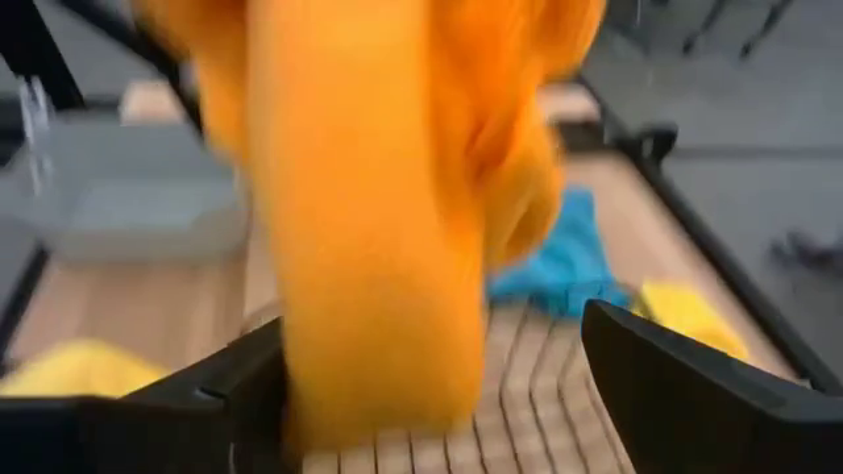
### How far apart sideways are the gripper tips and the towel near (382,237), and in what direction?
About 1.7 centimetres to the left.

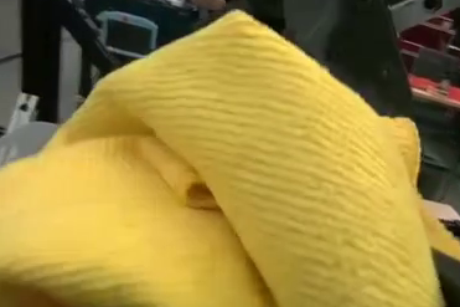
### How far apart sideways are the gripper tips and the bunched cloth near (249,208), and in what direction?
About 1.5 centimetres to the left.

